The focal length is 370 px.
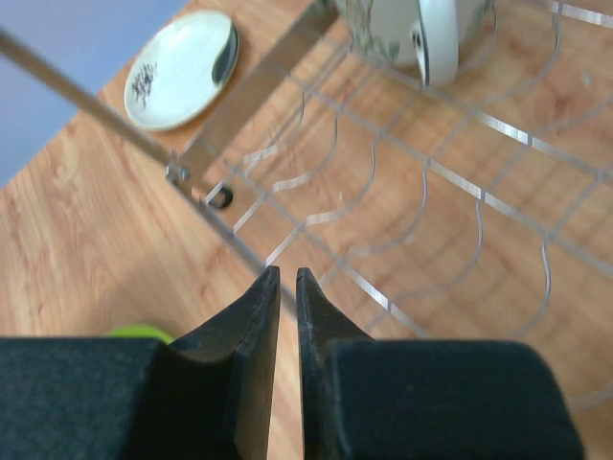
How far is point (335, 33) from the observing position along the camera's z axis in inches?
13.90

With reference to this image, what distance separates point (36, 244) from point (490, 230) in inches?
18.52

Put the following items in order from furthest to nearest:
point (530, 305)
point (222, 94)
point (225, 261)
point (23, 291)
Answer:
point (23, 291) > point (222, 94) > point (225, 261) > point (530, 305)

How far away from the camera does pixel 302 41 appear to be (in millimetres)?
283

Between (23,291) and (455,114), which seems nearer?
(455,114)

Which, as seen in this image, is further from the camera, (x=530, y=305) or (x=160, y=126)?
(x=160, y=126)

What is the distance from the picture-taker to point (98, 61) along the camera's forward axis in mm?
486

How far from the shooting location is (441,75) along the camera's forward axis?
0.189m

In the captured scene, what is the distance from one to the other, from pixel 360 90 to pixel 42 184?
1.339ft

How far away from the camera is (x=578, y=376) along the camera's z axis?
202 millimetres

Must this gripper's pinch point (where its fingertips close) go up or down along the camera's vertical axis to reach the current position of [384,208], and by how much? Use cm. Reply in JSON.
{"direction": "up", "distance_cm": 3.4}

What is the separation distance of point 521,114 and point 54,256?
0.468 meters

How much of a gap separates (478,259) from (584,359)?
7.7 cm

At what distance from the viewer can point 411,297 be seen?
25.0cm

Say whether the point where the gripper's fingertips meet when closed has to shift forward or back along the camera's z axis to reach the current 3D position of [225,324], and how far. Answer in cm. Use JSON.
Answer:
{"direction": "back", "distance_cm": 6.1}

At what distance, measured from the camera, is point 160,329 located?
0.321 metres

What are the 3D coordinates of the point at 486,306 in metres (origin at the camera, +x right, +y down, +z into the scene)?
(0.114, 0.049, 0.231)

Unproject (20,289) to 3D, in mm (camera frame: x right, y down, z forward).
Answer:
(-317, 70, 413)

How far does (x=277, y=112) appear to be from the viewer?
13.74 inches

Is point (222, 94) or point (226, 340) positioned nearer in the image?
point (226, 340)

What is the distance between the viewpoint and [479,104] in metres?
0.274

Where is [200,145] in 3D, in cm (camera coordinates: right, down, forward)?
(-7.6, -6.1, 27.6)

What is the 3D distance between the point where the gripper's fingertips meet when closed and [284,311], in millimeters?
138

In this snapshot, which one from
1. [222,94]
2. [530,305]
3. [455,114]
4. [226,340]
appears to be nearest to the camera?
[226,340]

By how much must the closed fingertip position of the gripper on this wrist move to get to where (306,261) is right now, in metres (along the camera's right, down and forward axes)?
(0.009, 0.006, 0.139)

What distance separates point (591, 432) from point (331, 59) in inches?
12.87

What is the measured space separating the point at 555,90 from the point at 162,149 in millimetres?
275
